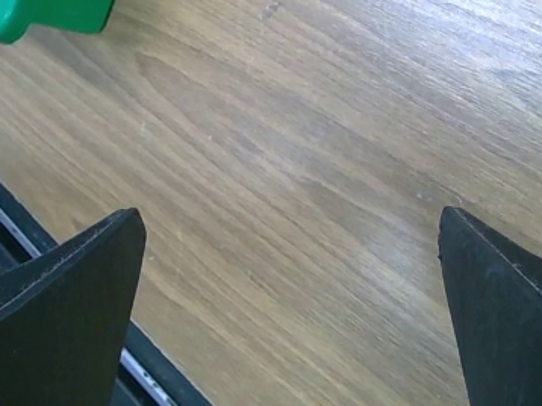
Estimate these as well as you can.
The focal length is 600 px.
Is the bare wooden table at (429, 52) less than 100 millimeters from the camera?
No.
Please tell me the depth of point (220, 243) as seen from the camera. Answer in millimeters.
272 millimeters.
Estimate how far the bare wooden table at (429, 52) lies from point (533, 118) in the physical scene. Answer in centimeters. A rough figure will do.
5 centimeters.
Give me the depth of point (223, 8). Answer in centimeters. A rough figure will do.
27 centimeters.
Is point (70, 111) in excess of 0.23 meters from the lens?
Yes.
